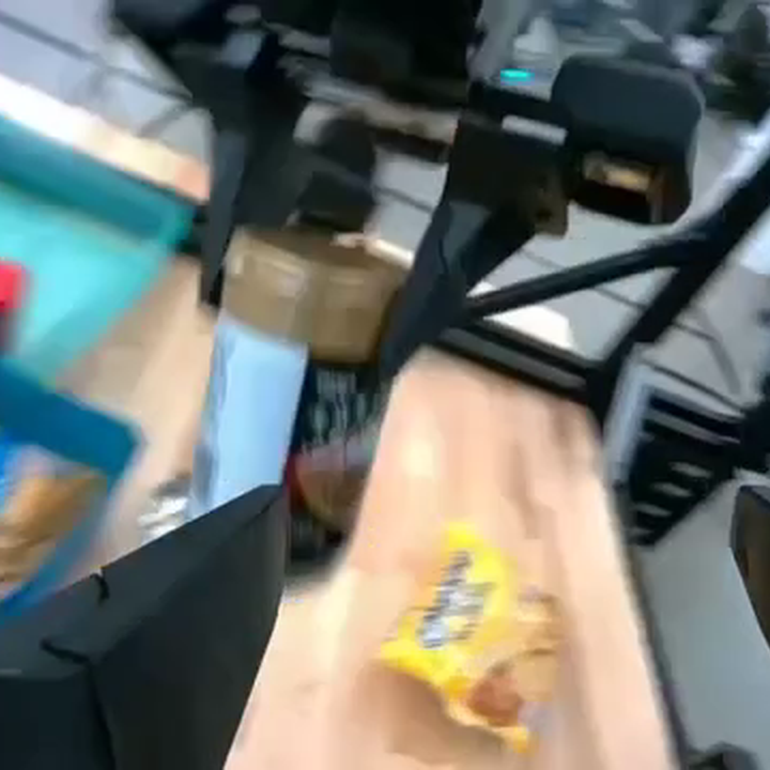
(1) To make 'the yellow packet at [471, 642] is ___ the camera than the gold lid at [313, 285]' true, which would you put in the blank, closer to or farther from?
Solution: farther from
(2) If a laser dot intended for the gold lid at [313, 285] fell on the yellow packet at [471, 642], would the dot be off to the right or left of where it should be?
Solution: right
(3) Is it untrue that the yellow packet at [471, 642] is not right of the gold lid at [313, 285]?
Solution: yes
(4) If a scanner read this picture from top to bottom, which of the yellow packet at [471, 642] or the gold lid at [313, 285] would get scanned last?
Solution: the yellow packet
